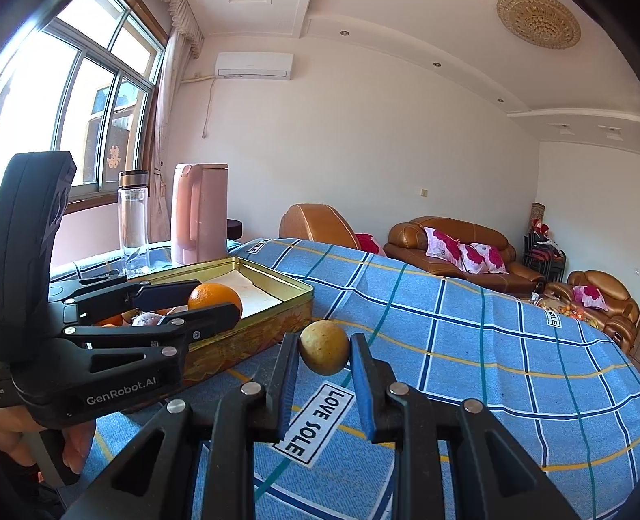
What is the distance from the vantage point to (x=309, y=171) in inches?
98.71

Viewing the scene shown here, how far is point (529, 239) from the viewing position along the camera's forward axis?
112.07 inches

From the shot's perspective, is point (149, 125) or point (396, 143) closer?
point (149, 125)

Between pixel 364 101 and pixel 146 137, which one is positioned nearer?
pixel 146 137

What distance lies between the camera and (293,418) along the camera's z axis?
0.592 feet

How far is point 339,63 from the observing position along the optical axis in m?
2.159

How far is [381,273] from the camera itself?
43.8 centimetres

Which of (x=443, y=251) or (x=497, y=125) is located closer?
(x=443, y=251)

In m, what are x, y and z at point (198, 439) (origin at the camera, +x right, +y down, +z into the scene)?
(-0.040, 0.057, 0.058)

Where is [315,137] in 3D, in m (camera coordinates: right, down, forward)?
(-0.053, -1.294, 2.406)

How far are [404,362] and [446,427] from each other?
232mm

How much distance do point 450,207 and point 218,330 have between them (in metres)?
3.306

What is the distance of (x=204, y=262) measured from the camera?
0.397 metres

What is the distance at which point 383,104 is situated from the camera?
2.391 metres

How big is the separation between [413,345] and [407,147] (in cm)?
283.8

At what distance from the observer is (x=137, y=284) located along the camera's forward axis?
0.142 meters

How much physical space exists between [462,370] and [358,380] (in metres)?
0.248

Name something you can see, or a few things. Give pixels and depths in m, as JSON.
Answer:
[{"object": "tray", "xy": [278, 277], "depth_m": 0.390}, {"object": "small yellow-brown round fruit", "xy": [323, 348], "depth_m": 0.108}]
